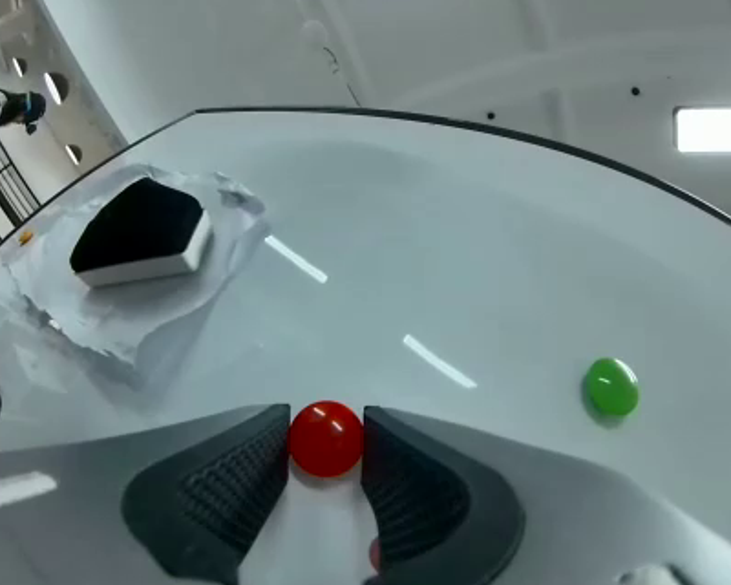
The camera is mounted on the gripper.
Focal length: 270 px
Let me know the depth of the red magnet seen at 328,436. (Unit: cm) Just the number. 10.6
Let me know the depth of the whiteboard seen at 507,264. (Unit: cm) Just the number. 16.7
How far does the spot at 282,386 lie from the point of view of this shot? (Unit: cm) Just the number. 12.4
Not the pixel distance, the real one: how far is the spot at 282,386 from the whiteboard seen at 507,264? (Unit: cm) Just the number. 14.9
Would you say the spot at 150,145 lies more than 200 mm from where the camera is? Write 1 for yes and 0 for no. 1
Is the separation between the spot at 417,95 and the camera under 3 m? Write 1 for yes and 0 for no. 1
